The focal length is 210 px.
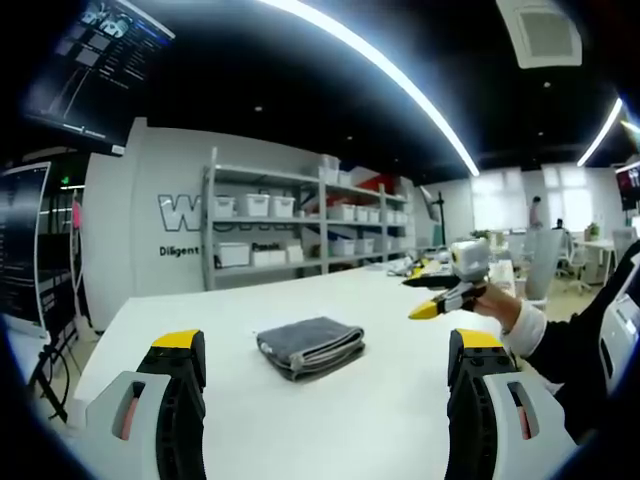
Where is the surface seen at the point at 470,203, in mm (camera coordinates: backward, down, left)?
(-4986, -1045, -4213)

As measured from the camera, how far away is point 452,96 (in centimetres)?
221.2

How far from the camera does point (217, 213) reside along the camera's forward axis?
6.992ft

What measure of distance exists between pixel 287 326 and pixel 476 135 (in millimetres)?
4822

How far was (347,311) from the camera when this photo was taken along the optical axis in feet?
2.321

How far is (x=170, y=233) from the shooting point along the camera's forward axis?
2.095 m

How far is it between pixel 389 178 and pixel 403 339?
18.023 feet

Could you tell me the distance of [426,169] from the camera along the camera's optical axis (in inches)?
207.82

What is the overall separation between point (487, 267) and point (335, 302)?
0.606m

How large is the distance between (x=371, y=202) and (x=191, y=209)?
366.6cm

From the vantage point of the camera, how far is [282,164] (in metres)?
3.415

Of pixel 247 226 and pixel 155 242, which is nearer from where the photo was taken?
pixel 155 242

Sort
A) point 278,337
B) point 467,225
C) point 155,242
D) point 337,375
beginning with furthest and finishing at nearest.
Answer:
point 467,225, point 155,242, point 278,337, point 337,375

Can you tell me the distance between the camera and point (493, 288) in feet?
0.976

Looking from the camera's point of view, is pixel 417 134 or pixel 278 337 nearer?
pixel 278 337

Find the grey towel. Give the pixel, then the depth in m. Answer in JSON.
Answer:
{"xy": [310, 347], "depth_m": 0.366}

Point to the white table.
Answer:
(250, 440)

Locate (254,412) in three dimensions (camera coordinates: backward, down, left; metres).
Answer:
(-0.227, 0.259, 0.104)

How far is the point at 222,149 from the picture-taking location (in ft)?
8.811
